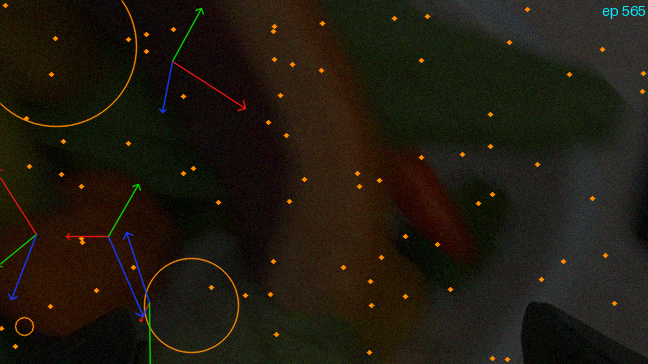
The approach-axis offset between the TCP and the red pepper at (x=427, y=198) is 127 millimeters.
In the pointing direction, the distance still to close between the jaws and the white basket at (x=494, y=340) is 53 millimeters.
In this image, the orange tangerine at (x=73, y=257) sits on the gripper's left.
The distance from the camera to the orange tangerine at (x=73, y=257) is 251 millimeters.
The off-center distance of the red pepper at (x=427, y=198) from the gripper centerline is 45 millimeters to the right.
